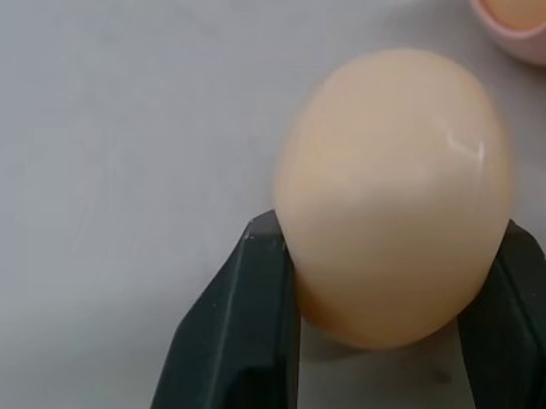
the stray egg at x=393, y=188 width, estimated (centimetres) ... 3
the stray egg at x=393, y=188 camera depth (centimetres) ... 7
